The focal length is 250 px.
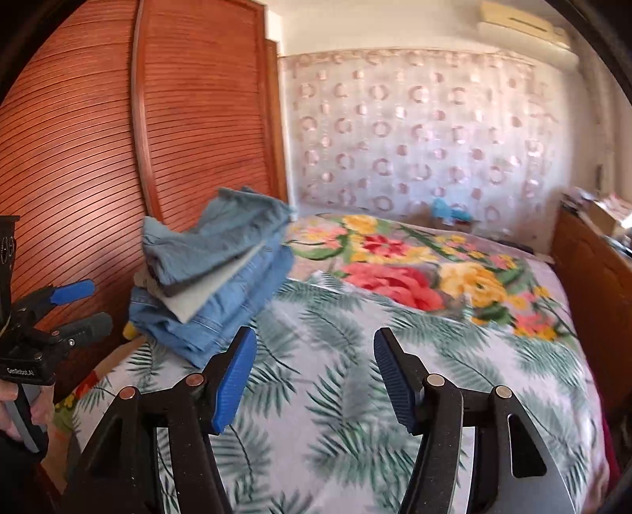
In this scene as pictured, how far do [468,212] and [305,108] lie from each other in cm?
157.8

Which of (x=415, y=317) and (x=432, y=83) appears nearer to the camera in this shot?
(x=415, y=317)

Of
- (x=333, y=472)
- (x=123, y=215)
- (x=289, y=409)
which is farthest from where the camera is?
(x=123, y=215)

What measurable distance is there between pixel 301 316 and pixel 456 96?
1844 mm

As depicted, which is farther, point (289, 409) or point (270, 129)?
point (270, 129)

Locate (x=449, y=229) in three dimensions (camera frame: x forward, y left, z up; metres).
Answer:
(1.615, -0.951, 0.209)

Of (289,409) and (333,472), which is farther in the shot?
(289,409)

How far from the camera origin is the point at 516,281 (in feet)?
2.70

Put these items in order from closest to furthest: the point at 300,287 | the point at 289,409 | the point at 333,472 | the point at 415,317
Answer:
the point at 333,472
the point at 289,409
the point at 415,317
the point at 300,287

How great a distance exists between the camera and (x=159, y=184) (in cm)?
72.2

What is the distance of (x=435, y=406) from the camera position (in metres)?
0.06

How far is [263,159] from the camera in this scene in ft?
3.96

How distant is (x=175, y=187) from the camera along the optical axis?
787 mm

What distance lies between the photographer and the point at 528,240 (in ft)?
4.62

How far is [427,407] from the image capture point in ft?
0.21

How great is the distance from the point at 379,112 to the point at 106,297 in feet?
6.54

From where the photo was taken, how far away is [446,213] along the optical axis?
1.66 meters

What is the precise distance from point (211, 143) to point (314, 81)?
54.77 inches

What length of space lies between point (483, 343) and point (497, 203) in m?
1.66

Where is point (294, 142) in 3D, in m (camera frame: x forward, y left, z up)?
(2.125, 0.195, 1.048)

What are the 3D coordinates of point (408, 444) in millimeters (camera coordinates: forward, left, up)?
(211, -105, -208)

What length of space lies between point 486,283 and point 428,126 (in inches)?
50.08

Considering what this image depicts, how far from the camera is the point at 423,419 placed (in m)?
0.06
